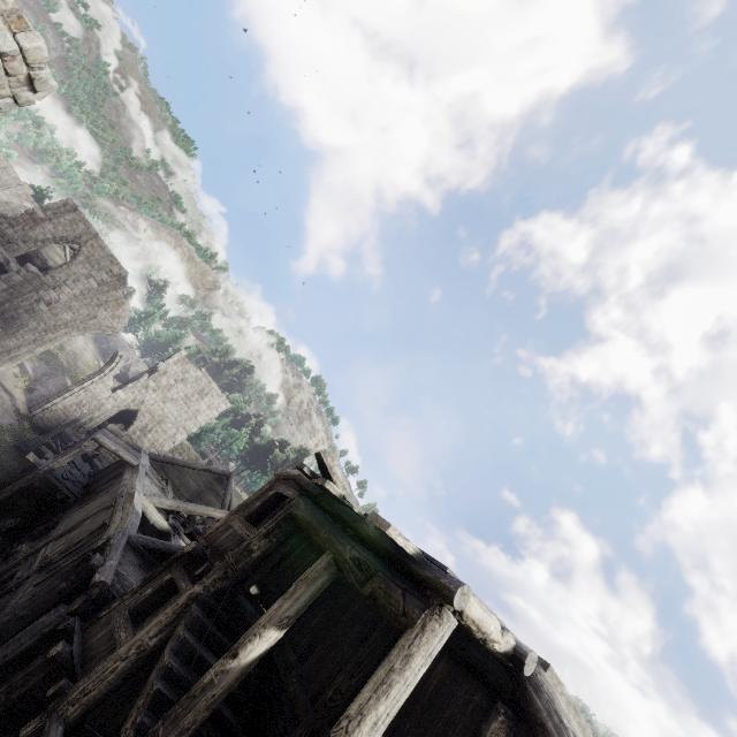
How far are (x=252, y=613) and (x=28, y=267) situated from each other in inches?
967

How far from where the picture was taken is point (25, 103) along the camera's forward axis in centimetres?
839

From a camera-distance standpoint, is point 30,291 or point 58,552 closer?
point 58,552

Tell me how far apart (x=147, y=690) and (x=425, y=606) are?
468 centimetres

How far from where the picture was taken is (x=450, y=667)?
19.8ft

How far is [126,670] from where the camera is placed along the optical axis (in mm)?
6469

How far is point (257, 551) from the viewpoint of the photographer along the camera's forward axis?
7.73 metres

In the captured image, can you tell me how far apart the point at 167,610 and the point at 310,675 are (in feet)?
9.84

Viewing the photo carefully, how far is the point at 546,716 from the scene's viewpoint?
15.9 ft

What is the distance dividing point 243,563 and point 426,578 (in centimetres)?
447

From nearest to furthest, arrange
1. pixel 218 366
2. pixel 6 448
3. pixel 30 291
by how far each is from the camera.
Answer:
pixel 6 448
pixel 30 291
pixel 218 366

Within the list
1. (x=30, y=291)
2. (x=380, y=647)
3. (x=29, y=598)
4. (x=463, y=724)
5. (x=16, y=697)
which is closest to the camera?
(x=463, y=724)

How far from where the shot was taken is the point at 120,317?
2814cm

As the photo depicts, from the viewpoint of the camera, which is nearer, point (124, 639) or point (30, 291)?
point (124, 639)

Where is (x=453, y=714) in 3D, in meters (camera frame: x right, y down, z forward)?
(1.26, 5.15, 5.49)

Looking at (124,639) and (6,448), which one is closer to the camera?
(124,639)

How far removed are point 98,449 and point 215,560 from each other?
25788 millimetres

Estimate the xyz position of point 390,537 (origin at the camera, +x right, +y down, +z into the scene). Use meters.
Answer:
(0.30, 2.24, 4.89)

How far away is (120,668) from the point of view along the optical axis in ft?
21.1

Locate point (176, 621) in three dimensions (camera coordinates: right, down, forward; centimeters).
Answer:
(-360, 475, 692)

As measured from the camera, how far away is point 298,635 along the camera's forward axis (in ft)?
26.2

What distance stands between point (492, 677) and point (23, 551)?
17.8 meters

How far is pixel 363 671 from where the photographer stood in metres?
6.57
